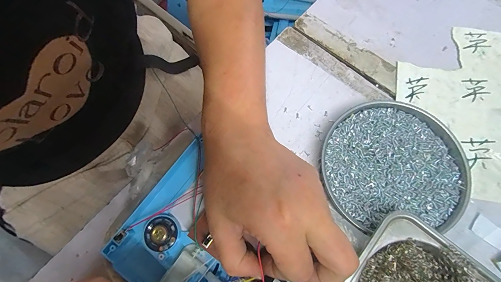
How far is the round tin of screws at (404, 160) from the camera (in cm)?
26.2
